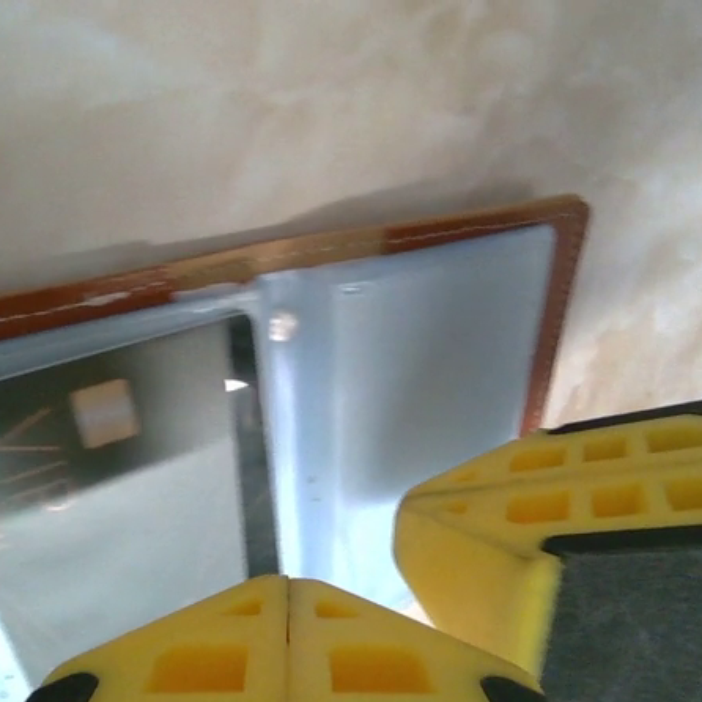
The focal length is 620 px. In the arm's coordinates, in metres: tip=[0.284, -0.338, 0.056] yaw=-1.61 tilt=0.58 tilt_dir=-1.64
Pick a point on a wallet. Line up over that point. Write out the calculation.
Wallet: at (33, 471)
Going straight down, the gripper lands at: (201, 504)
Error right in the picture ≈ -0.028 m
Error up in the picture ≈ 0.015 m
Picture right, in the arm's axes = (cos(yaw), sin(yaw)) = (cos(-1.61), sin(-1.61)) = (-0.039, -0.999)
Picture up, in the arm's axes = (-sin(yaw), cos(yaw)) = (0.999, -0.039)
Move = error right × picture right + error up × picture up = -0.028 × (-0.039, -0.999) + 0.015 × (0.999, -0.039) = (0.016, 0.027) m
New position = tip + move = (0.284, -0.338) + (0.016, 0.027) = (0.300, -0.311) m
Distance to move = √(0.016² + 0.027²) = 0.031 m
Lined up before the move (within 0.02 m)? 0.031 ≥ 0.02, so no
